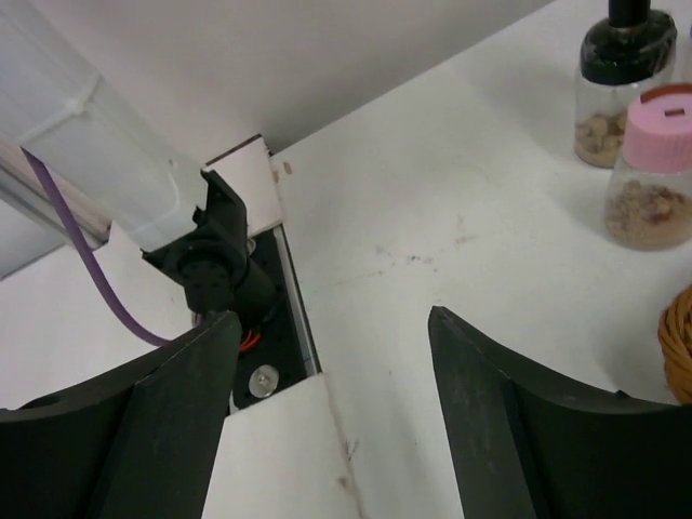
Determine the distance from the surface at <369, 310> to the surface at <553, 61>. (Unit: cm) approx. 36 cm
What's the distance between the surface at <20, 394> and the surface at <470, 209>? (Unit: cm) approx. 57 cm
The surface at <470, 209> or the surface at <20, 394>, which one's closer? the surface at <470, 209>
